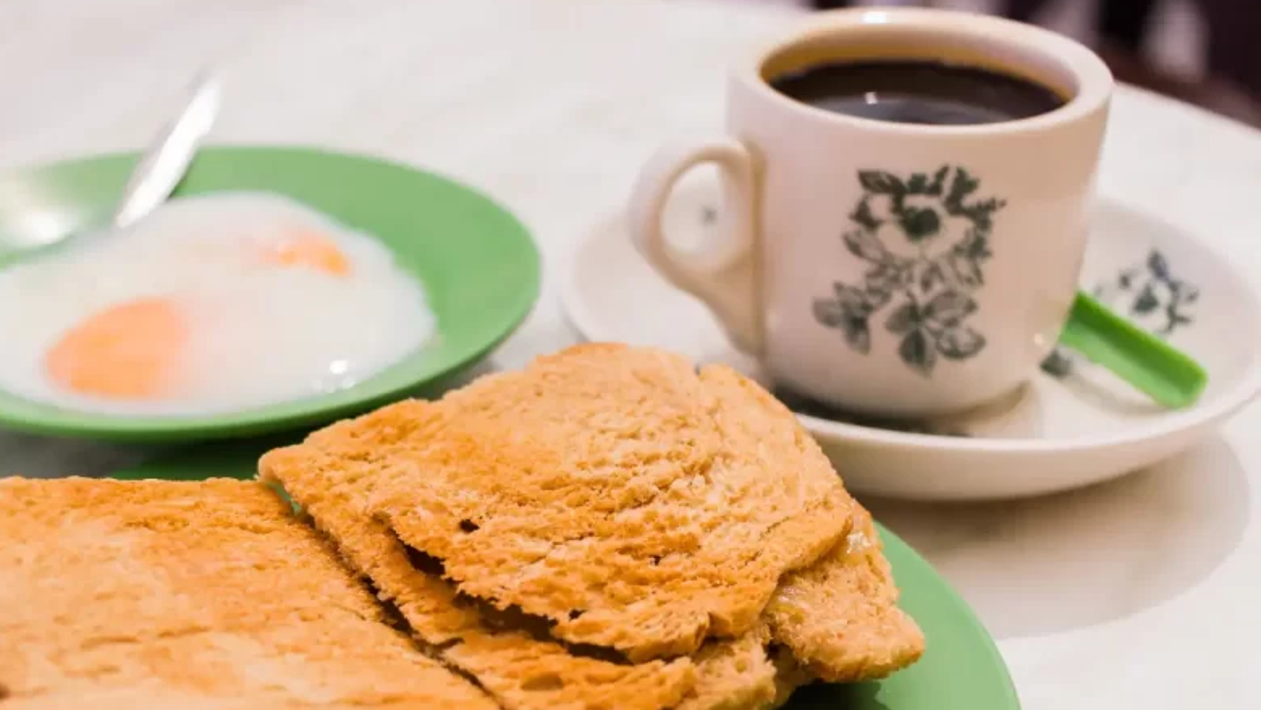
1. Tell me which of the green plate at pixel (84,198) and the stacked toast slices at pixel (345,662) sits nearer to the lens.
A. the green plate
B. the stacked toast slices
B.
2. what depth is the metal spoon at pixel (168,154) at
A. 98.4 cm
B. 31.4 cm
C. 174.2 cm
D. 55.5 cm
D.
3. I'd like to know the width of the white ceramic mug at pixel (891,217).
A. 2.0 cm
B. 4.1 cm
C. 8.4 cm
C.
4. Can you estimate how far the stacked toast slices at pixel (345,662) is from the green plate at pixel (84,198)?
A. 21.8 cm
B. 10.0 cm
A.
